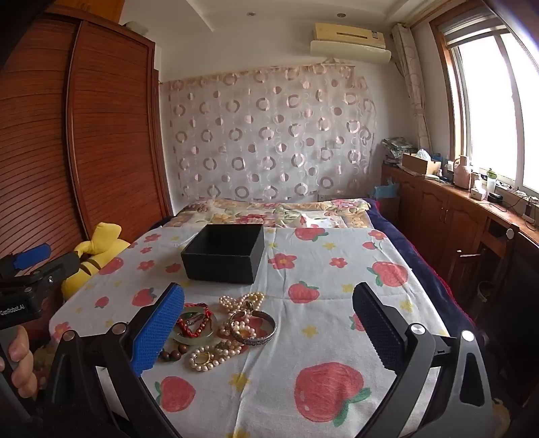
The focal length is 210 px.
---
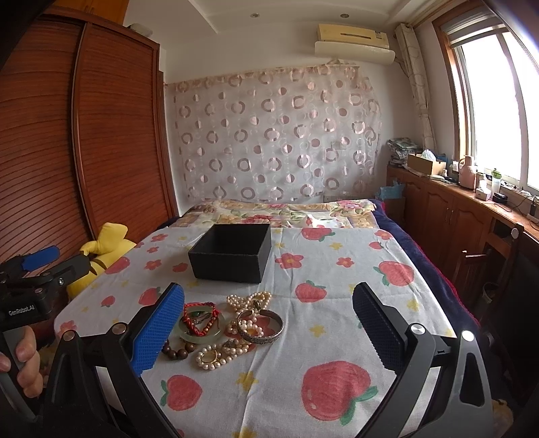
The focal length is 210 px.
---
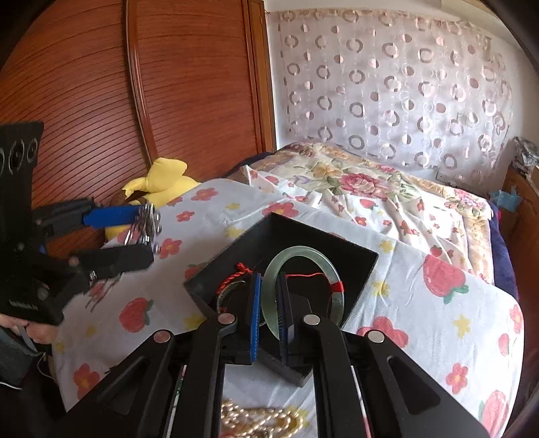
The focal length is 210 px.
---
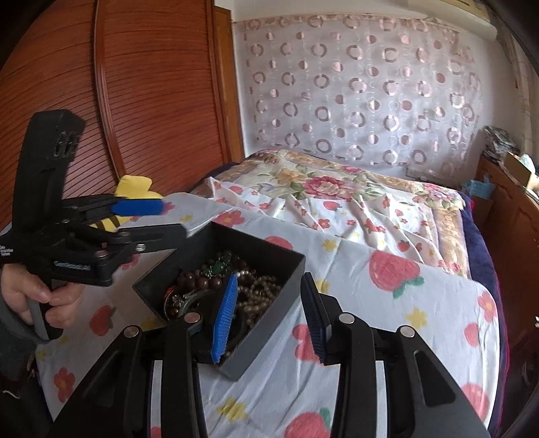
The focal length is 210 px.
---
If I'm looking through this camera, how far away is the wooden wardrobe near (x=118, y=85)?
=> 0.527 meters
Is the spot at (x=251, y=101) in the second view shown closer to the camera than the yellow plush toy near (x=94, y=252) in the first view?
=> no
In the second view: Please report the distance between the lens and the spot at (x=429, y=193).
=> 1.260 meters
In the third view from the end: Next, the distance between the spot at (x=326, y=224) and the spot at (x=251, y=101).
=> 1.567 meters
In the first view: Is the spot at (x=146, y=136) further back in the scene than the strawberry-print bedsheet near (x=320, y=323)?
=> yes
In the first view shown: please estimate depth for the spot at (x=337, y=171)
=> 2.096 meters
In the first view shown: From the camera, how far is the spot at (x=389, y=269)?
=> 0.342 meters
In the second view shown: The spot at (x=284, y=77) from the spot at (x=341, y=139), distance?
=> 0.898 meters
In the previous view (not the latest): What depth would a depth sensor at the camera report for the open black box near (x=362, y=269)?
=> 0.180 meters
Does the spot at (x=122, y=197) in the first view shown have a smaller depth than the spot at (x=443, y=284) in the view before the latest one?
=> no
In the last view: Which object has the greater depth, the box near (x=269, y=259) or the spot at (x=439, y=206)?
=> the spot at (x=439, y=206)
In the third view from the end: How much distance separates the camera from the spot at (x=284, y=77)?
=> 1.749 meters
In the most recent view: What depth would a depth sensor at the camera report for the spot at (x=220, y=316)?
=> 0.082 meters
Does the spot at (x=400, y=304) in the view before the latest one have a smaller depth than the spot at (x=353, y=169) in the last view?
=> yes
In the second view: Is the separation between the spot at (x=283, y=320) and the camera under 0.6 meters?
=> yes
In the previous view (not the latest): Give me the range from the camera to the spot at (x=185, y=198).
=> 0.407 meters
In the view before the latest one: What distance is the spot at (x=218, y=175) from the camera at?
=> 1.087 meters
